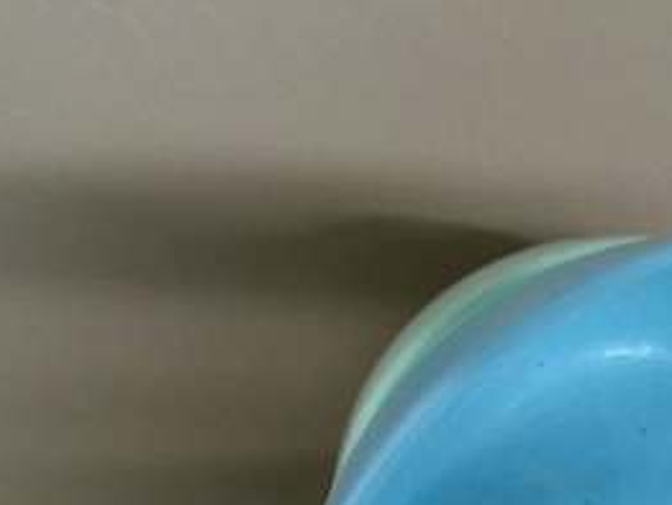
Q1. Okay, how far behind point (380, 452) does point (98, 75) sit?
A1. 10.2 cm.

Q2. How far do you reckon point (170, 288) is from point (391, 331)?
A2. 6.0 cm.

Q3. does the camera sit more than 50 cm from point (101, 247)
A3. No.

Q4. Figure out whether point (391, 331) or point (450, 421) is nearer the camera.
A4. Point (450, 421).

